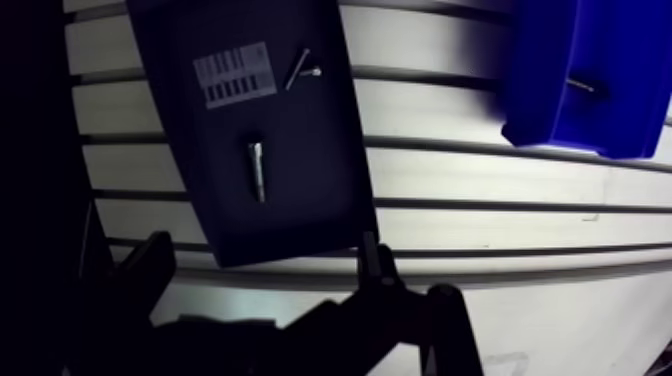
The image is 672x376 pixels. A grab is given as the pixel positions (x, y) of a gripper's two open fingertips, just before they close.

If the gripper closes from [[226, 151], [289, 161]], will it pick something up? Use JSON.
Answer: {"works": true}

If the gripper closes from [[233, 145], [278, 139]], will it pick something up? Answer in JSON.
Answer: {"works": true}

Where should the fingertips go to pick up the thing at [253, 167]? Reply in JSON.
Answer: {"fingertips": [[243, 115], [267, 219]]}

